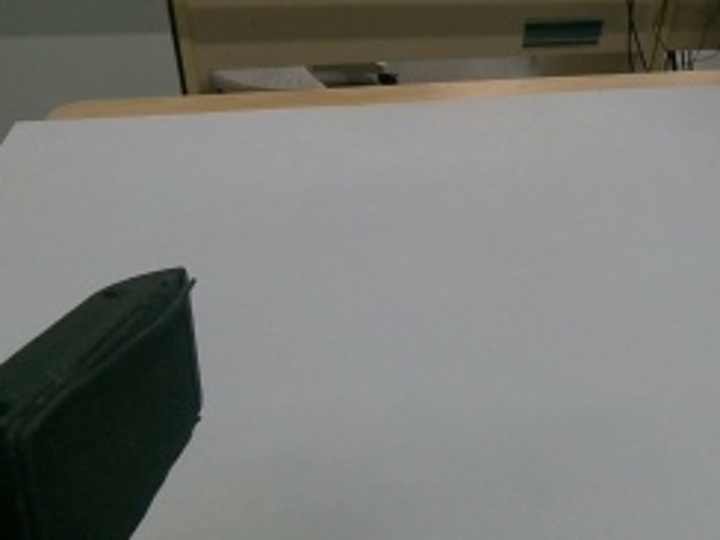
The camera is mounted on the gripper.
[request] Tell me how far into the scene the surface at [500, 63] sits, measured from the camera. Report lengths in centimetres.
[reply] 157.0 cm
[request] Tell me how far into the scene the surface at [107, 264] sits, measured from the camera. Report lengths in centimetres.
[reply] 29.3 cm
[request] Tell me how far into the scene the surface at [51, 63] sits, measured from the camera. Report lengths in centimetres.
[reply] 134.6 cm
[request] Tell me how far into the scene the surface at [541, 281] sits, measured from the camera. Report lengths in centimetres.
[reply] 27.6 cm
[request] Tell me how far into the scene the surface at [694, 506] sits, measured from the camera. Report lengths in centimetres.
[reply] 18.1 cm
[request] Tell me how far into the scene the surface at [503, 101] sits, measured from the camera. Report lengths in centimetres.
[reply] 46.0 cm
